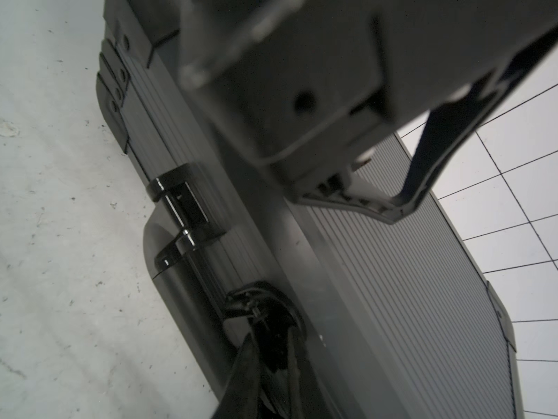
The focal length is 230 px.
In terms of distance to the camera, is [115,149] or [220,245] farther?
[115,149]

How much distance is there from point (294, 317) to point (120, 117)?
0.467 feet

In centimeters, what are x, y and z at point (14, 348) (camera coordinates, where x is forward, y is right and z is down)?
(10.0, -11.6, 5.7)

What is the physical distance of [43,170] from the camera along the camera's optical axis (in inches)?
5.10

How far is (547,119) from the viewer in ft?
1.132

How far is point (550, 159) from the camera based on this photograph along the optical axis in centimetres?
34.7

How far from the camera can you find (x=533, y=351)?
38.3 cm

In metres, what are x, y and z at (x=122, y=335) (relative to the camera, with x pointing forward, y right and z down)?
(0.124, -0.084, 0.063)

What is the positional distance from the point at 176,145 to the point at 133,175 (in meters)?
0.078

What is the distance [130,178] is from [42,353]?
0.319ft

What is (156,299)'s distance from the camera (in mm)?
140

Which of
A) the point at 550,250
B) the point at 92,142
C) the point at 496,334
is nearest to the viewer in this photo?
the point at 92,142

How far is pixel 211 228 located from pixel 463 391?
6.14 inches

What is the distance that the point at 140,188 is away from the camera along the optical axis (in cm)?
15.8

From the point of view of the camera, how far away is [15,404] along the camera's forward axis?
0.095 meters

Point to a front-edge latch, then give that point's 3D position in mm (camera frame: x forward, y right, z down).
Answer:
[258, 300], at (95, -8, 34)

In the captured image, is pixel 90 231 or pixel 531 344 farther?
pixel 531 344

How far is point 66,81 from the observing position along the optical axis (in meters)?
0.155
